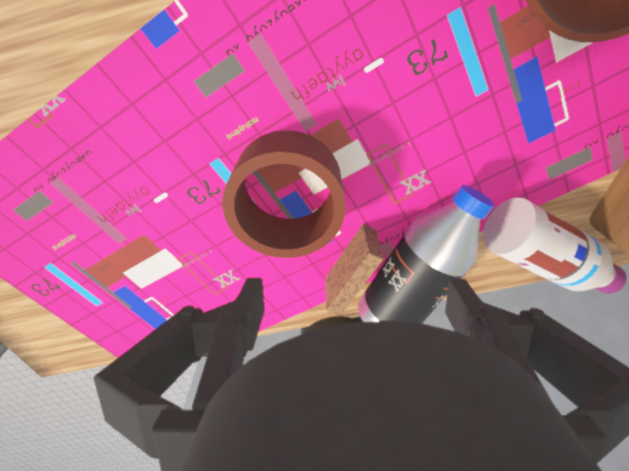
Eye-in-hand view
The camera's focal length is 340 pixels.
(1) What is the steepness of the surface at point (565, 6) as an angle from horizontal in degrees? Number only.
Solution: 52
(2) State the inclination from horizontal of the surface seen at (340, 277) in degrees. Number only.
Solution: 90
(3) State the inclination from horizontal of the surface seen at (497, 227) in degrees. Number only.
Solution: 90
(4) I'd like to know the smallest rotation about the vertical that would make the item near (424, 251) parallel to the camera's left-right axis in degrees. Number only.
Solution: 67
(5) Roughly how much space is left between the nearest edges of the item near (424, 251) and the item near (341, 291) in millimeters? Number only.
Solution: 16
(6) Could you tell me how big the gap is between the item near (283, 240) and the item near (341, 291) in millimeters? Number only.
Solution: 35
